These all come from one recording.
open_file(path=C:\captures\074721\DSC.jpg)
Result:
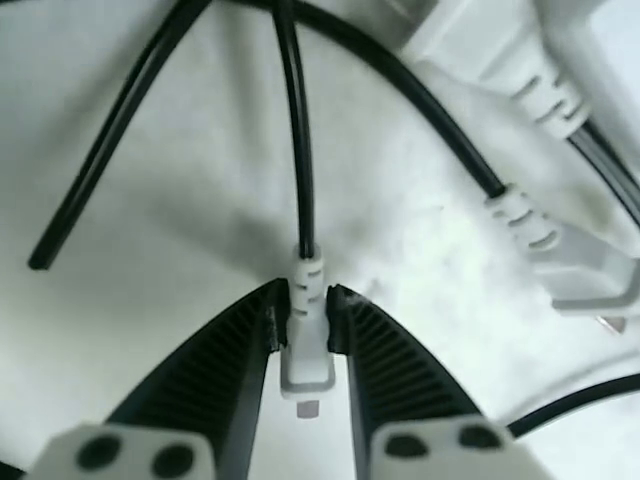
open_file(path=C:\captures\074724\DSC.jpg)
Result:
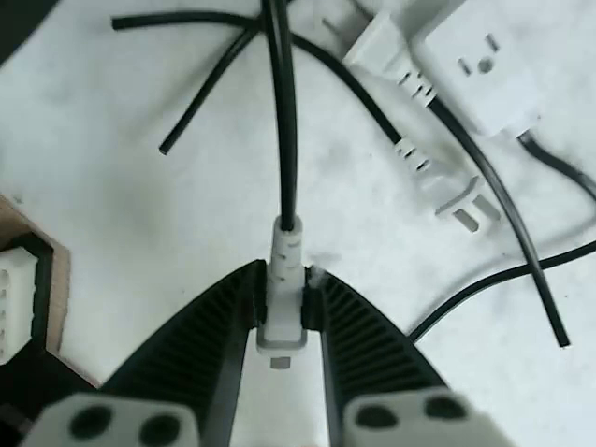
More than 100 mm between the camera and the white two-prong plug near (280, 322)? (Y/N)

Y

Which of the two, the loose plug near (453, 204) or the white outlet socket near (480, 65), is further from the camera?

the loose plug

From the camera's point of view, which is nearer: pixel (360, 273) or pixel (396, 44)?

pixel (396, 44)

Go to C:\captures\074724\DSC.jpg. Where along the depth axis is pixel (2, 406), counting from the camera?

226 mm

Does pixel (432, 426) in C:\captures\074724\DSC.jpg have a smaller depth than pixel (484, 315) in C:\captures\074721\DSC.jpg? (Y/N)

Y

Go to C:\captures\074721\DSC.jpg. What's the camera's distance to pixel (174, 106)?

98 mm

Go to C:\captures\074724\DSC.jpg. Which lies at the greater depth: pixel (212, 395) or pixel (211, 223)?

pixel (211, 223)

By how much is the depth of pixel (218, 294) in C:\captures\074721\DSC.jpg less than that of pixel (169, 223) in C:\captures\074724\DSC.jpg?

73 mm

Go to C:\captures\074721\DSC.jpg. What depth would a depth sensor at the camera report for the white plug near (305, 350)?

117 mm

